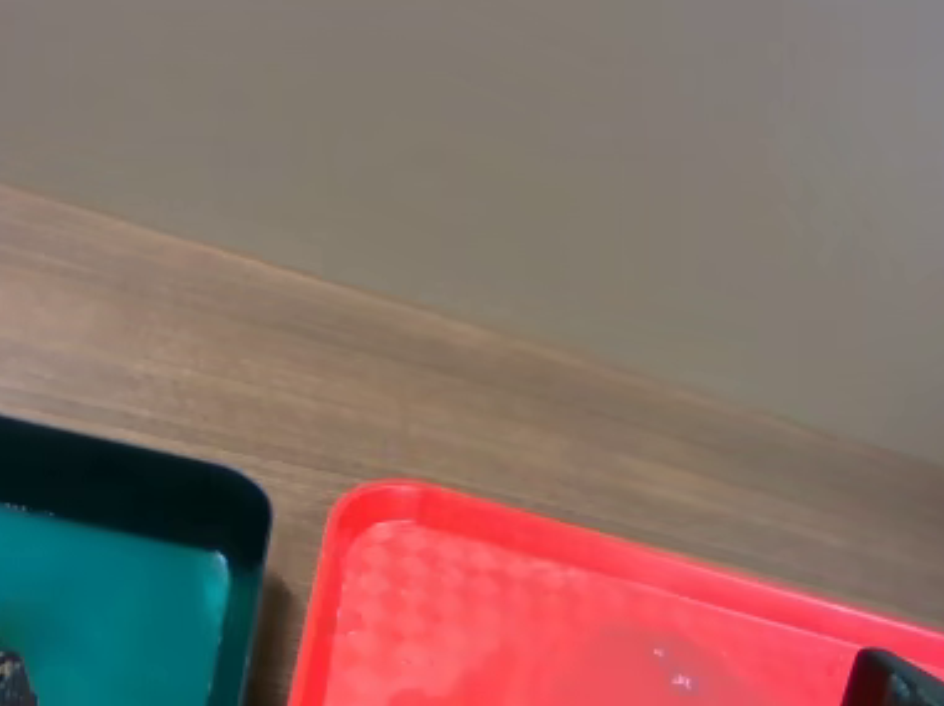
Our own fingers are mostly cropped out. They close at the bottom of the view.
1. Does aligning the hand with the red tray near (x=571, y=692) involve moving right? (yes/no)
yes
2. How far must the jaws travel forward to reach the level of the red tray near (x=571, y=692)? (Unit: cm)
18.1 centimetres
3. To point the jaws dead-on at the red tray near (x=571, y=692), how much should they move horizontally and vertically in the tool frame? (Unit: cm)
right by 5.5 centimetres, down by 18.2 centimetres
